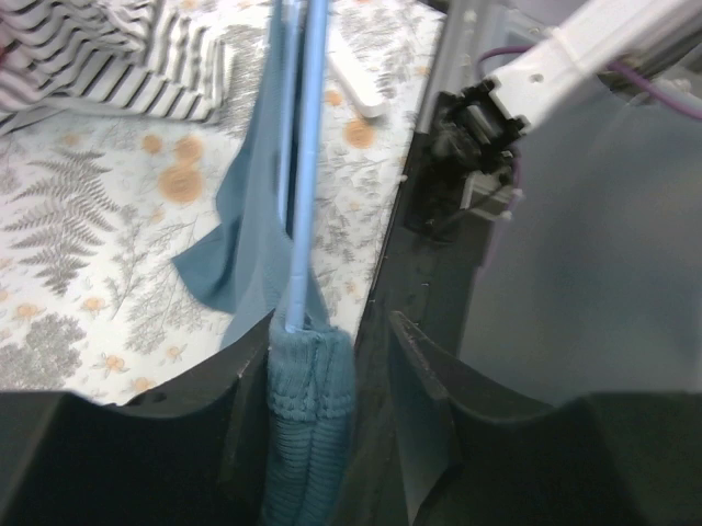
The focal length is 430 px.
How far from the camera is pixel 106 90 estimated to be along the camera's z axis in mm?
434

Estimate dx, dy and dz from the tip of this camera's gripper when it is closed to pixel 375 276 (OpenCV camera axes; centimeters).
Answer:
(4.0, -0.7, 35.0)

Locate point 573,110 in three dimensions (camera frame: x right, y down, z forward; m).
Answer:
(0.340, -0.232, 0.628)

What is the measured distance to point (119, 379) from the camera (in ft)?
1.365

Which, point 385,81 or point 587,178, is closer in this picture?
point 385,81

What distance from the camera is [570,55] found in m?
0.360

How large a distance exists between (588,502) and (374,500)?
1.555 feet

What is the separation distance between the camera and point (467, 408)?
0.066 metres

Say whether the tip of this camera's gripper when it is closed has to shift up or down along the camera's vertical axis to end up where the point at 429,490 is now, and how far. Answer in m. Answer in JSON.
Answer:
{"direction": "down", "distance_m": 0.023}

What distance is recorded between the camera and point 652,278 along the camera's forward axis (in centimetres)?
60.0

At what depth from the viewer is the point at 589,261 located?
22.82 inches

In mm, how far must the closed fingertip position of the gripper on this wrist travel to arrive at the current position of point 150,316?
346

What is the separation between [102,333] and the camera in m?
0.421

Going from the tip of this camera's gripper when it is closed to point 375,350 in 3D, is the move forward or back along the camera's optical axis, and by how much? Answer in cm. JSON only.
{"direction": "forward", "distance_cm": 33.5}

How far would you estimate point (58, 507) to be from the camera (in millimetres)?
33

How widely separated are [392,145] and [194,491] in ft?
1.715

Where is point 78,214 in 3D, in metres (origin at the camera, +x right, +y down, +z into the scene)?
(-0.271, -0.054, 0.437)

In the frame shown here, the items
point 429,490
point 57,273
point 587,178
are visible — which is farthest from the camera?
point 587,178

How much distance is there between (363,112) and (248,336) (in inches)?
18.37

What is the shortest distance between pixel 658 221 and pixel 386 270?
0.435 meters

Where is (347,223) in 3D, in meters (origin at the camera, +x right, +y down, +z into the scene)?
(0.006, -0.052, 0.506)

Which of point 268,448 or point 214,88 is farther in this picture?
point 214,88

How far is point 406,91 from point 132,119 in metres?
0.336

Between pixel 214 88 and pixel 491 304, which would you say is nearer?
pixel 214 88

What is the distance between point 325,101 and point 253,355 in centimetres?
48.8

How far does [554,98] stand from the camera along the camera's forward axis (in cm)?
37.9

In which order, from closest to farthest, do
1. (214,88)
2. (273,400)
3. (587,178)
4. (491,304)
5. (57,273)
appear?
(273,400) < (57,273) < (214,88) < (491,304) < (587,178)
